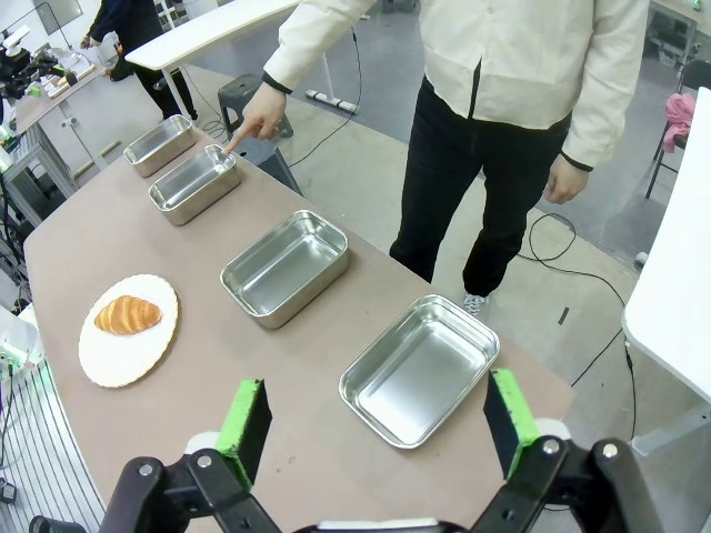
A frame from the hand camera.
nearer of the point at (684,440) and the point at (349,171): the point at (684,440)
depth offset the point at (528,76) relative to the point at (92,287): -145 millimetres
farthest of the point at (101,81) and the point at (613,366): the point at (101,81)
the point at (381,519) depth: 407 millimetres
